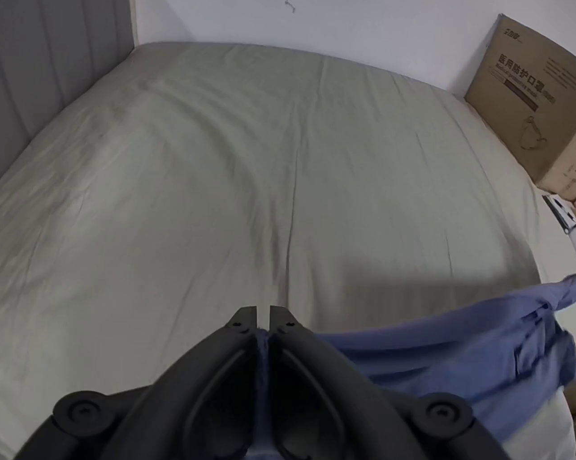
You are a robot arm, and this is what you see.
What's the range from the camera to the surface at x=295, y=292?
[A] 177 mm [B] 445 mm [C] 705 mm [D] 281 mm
[D] 281 mm

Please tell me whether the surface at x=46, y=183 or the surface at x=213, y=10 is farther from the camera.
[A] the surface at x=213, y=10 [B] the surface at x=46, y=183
[A] the surface at x=213, y=10

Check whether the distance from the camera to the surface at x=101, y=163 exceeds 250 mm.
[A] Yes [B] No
[A] Yes

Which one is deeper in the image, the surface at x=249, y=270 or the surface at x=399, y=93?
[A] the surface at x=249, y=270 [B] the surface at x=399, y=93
[B] the surface at x=399, y=93

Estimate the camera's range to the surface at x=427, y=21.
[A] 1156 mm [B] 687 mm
[B] 687 mm

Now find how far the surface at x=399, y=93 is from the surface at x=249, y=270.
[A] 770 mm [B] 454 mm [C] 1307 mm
[A] 770 mm

